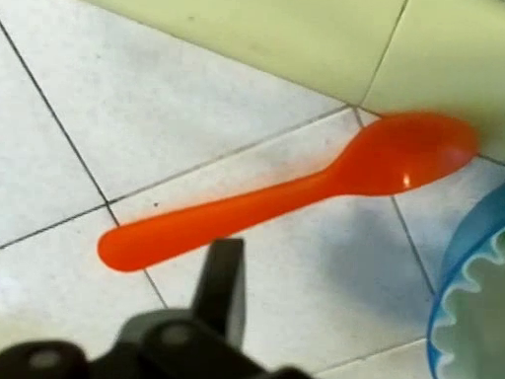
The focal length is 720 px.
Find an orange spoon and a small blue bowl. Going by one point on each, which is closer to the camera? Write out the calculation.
Orange spoon: at (296, 201), depth ≈ 28.6 cm
Small blue bowl: at (486, 218), depth ≈ 25.4 cm
Compare the depths: 25.4 < 28.6
Answer: small blue bowl
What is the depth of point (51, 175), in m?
0.289
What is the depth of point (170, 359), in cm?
11.0
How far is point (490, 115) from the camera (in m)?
0.271
